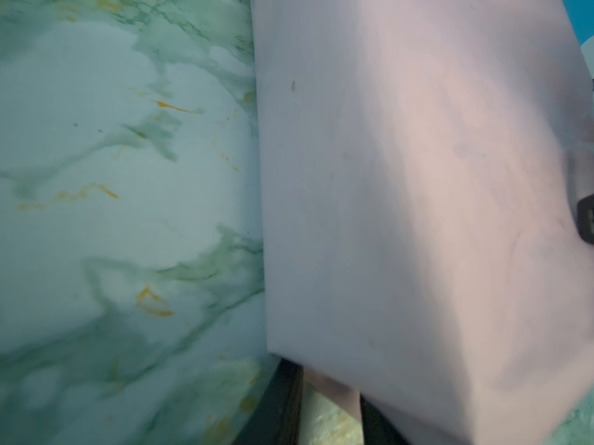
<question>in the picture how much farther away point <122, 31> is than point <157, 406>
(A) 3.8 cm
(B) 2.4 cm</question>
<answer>B</answer>
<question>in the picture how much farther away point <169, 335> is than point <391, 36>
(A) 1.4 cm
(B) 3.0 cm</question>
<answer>B</answer>
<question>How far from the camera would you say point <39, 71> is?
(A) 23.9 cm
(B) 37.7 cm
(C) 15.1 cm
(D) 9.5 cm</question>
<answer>D</answer>
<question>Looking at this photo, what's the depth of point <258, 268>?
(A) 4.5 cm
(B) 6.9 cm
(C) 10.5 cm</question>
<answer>C</answer>
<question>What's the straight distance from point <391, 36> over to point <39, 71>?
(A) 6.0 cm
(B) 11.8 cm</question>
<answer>B</answer>
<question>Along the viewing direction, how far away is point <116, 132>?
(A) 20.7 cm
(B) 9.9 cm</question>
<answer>B</answer>
